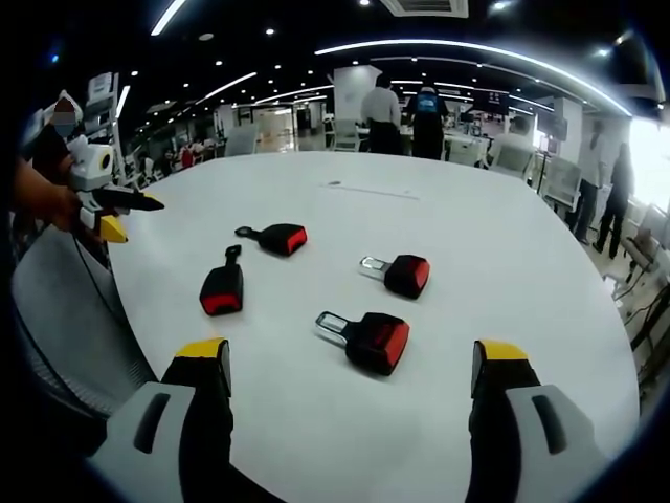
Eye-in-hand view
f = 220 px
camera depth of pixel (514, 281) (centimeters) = 25.5
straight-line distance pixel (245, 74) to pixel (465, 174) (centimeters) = 672.0
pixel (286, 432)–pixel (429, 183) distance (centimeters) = 71.6
